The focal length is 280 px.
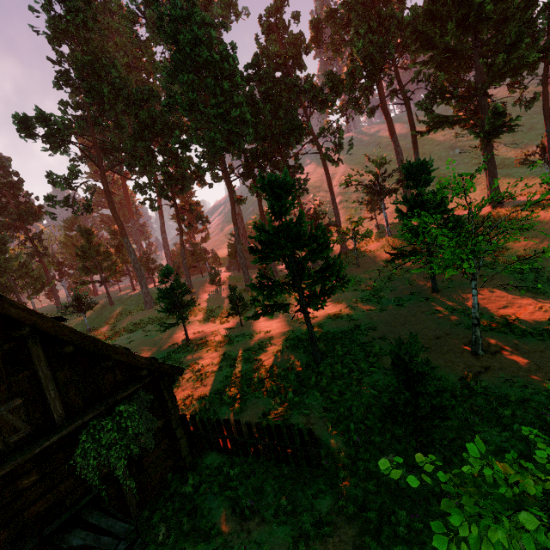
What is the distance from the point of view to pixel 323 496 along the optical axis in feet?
23.4

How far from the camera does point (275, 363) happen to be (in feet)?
46.7

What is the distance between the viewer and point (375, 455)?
7.84 metres

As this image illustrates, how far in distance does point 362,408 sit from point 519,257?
57.5 ft

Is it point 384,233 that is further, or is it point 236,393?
point 384,233

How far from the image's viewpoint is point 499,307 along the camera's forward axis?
49.8 feet

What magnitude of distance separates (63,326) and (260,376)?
859 centimetres

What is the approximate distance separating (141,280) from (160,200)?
23801 mm

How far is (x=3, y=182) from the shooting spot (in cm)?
3838

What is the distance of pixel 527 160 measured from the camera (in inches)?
1154

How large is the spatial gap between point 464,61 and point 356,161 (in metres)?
40.5

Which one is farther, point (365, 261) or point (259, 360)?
point (365, 261)

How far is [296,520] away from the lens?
671 cm

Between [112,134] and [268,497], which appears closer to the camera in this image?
[268,497]

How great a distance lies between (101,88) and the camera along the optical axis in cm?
2855

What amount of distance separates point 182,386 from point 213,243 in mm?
63210

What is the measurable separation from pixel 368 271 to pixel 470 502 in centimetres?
2465

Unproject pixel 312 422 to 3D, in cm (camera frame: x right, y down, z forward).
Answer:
(133, 523, 977)

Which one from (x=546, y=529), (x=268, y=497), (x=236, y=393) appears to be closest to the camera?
(x=546, y=529)

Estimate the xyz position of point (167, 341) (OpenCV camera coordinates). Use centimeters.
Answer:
(-913, 564, 2328)

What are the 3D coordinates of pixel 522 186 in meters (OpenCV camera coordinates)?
(28.31, -10.06, 31.41)

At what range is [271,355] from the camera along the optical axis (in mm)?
15109

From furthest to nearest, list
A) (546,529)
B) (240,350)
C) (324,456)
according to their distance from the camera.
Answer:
(240,350) > (324,456) > (546,529)
